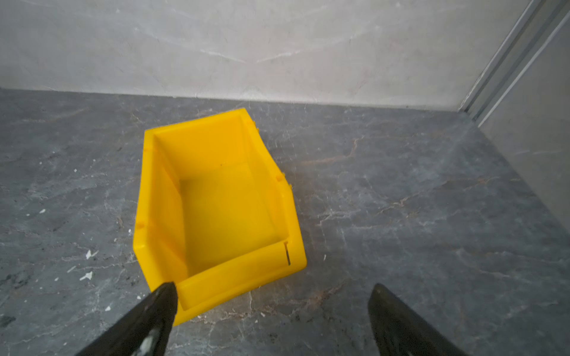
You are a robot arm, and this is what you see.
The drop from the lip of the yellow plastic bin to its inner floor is 7.6 centimeters.
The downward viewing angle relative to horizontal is 48°.
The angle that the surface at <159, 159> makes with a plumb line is 1°.
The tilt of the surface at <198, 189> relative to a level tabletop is 1°.
